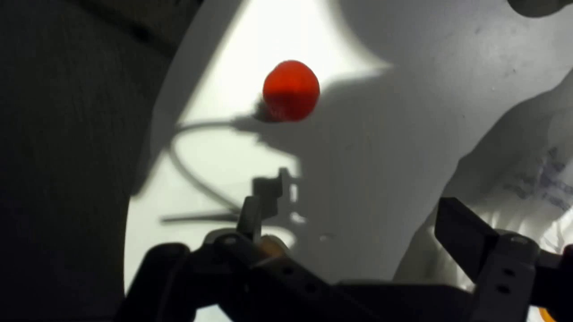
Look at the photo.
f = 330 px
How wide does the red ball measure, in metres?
0.041 m
